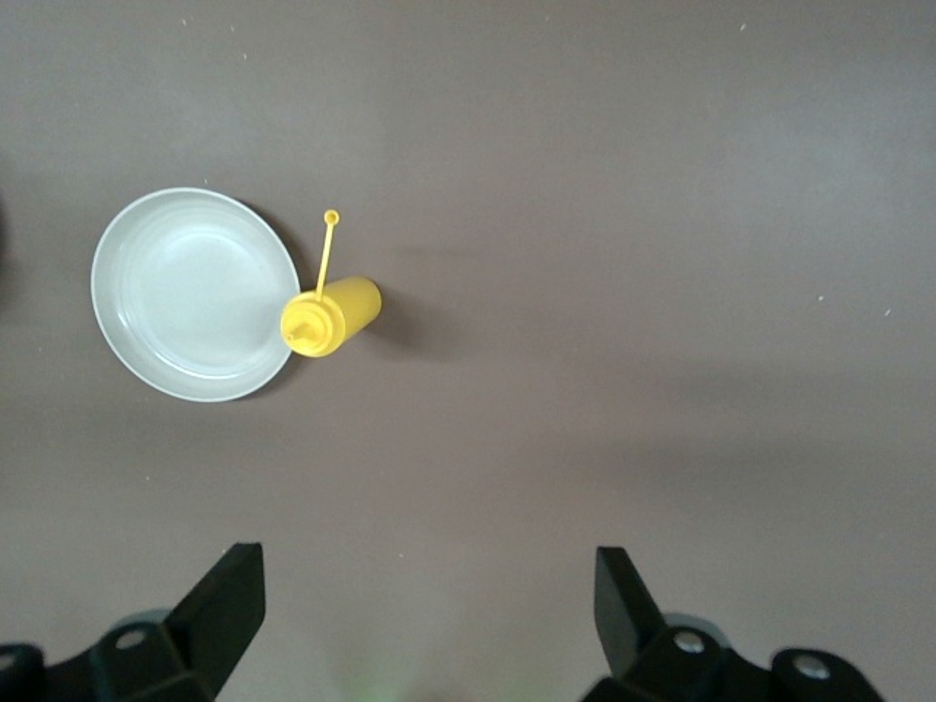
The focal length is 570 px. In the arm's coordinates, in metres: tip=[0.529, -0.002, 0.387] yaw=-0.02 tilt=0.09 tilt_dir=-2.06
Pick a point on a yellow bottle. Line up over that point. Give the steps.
Yellow bottle: at (332, 318)
Going straight down, the gripper lands at: (472, 338)
Offset right in the image ≈ -0.093 m
Offset up in the image ≈ 0.039 m
Image right, in the arm's axes = (cos(yaw), sin(yaw)) = (cos(-0.02), sin(-0.02)) = (1.000, -0.020)
Image up, in the arm's axes = (-sin(yaw), cos(yaw)) = (0.020, 1.000)
Move = offset right * image right + offset up * image up = -0.093 * (1.000, -0.020) + 0.039 * (0.020, 1.000) = (-0.092, 0.041) m
Target = tip + move = (0.529, -0.002) + (-0.092, 0.041) = (0.437, 0.039) m
Length of the move = sqrt((-0.092)^2 + 0.041^2) = 0.101 m
Lined up already (within 0.02 m)? 0.101 >= 0.02, so no
